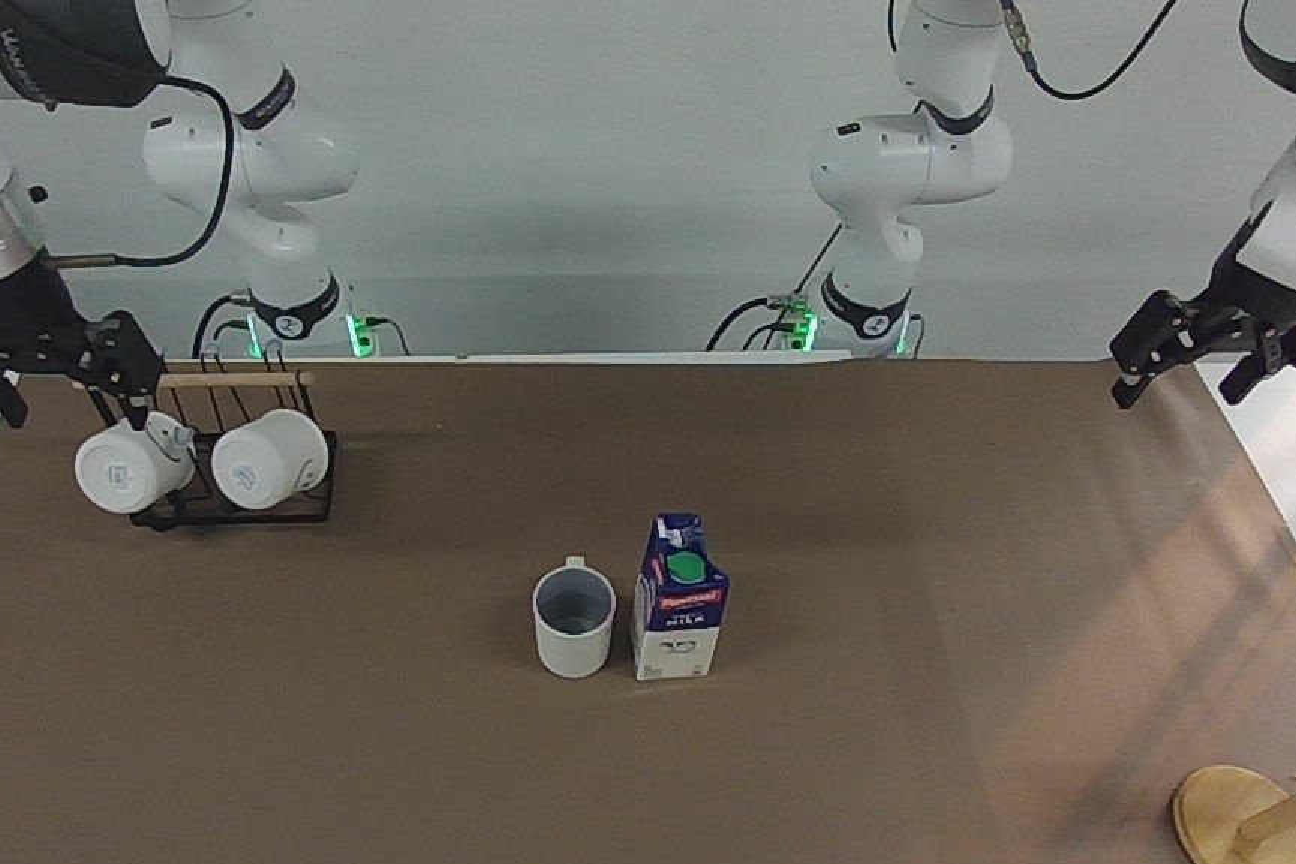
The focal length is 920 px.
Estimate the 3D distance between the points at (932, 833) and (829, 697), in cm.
16.3
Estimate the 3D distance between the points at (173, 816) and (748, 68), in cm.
142.8
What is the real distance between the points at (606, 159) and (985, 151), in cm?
77.1
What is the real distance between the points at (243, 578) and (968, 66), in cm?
98.6
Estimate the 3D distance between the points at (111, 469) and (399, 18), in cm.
94.5
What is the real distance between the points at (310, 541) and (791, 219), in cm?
121.8
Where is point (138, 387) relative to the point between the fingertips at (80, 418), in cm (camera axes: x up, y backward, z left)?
1.7, 4.6, -6.8
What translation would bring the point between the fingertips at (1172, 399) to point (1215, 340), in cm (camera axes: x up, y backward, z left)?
3.0, 8.0, 2.0
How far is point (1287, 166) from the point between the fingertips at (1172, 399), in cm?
20.9
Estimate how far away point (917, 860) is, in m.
0.86
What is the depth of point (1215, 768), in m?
0.92
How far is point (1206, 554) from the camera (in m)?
1.08
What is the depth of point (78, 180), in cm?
167.5
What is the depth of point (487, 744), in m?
0.93
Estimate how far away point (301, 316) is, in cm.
127.3
